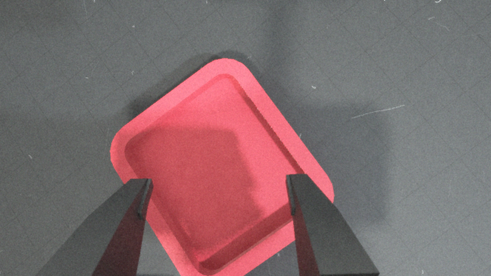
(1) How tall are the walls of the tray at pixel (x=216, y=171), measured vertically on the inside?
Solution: Roughly 0.8 cm
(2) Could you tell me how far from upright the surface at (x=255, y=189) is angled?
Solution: Roughly 90°
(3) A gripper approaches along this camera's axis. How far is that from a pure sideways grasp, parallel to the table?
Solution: Roughly 81°
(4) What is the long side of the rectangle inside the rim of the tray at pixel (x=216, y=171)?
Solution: Roughly 7.7 cm
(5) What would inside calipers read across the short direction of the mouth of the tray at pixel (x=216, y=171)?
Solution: Roughly 6.7 cm
